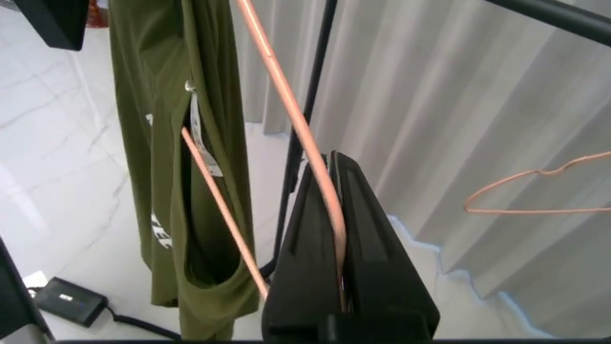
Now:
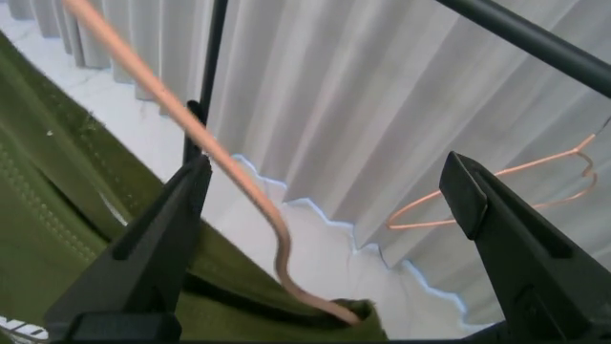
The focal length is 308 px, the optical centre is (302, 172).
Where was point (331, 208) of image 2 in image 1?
[416, 226]
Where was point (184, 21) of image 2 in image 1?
[288, 53]
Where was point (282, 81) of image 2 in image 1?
[371, 102]
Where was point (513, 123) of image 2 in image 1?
out of view
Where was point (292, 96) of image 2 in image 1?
[381, 115]
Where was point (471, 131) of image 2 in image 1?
[579, 147]
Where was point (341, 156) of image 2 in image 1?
[428, 173]
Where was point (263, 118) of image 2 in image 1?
[352, 137]
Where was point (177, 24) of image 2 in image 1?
[282, 56]
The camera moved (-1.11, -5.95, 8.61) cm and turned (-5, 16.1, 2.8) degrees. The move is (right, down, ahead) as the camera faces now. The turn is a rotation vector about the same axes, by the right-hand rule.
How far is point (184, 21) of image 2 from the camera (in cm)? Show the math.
Same point in image 1: (288, 53)
Lens distortion: small
Corrected for the turn = (288, 53) rotated by (5, -16.1, -2.8) degrees = (188, 16)
Disparity in y = 16 - 21 = -5 px, too small to triangulate
Depth by eye ≈ 124.0 cm
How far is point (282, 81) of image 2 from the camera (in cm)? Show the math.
Same point in image 1: (371, 102)
Lens distortion: small
Corrected for the turn = (371, 102) rotated by (5, -16.1, -2.8) degrees = (280, 74)
Disparity in y = 74 - 81 = -7 px, too small to triangulate
Depth by eye ≈ 122.9 cm
